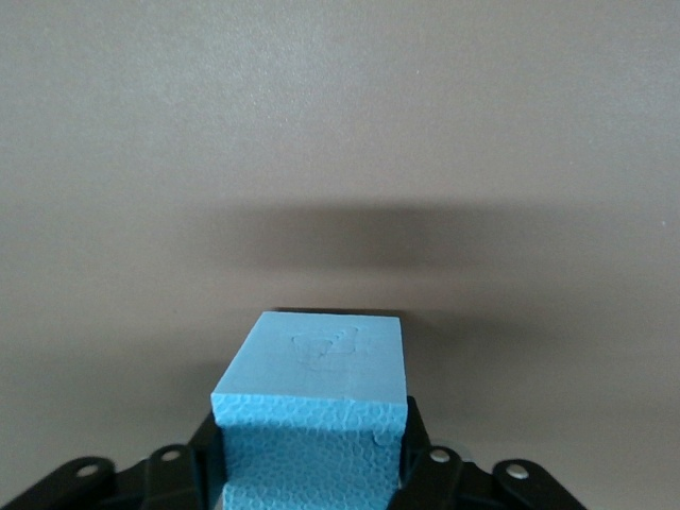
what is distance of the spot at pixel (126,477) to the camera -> 4.3 inches
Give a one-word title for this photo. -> Grasp
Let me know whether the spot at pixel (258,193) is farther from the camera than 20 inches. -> No
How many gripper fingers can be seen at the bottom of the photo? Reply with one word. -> two
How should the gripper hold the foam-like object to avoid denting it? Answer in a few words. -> with a gentle squeeze
